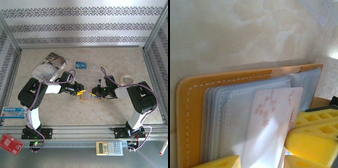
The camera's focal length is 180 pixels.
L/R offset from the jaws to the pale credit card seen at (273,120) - 0.3 inches right
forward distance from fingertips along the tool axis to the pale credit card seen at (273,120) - 1.0 inches
